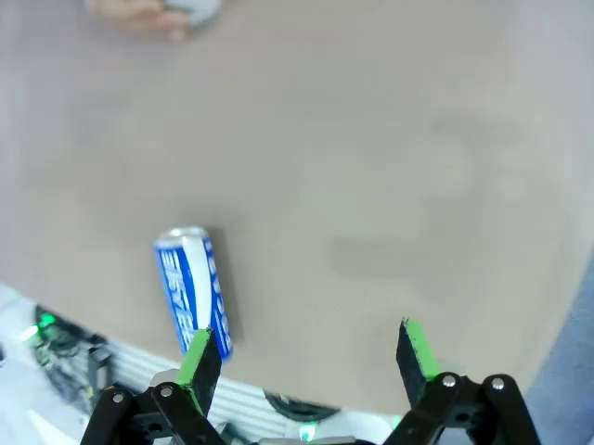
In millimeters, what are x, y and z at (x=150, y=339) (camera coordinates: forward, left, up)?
(350, 175, -127)

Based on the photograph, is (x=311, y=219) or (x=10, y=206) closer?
(x=311, y=219)

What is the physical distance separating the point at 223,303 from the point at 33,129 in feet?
1.029

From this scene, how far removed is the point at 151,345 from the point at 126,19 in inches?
13.79

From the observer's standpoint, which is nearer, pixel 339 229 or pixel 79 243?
pixel 339 229

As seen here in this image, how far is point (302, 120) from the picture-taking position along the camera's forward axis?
24.2 cm

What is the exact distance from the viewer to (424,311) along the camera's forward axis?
263 mm

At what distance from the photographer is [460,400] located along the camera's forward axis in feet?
0.306

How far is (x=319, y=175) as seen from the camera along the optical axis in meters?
0.251

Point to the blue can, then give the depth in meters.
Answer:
(193,296), 0.259 meters

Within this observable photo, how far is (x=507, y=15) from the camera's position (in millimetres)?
181

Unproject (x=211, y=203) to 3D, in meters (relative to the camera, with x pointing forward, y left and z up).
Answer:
(0.280, 0.077, 0.022)

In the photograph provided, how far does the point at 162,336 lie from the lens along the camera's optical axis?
34.3 centimetres

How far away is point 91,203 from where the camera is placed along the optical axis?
31.2cm

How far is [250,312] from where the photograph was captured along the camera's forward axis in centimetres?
30.4

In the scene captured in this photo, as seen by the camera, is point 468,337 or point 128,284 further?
point 128,284

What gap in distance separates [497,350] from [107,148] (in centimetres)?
41.3

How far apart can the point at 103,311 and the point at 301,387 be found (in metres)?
0.253
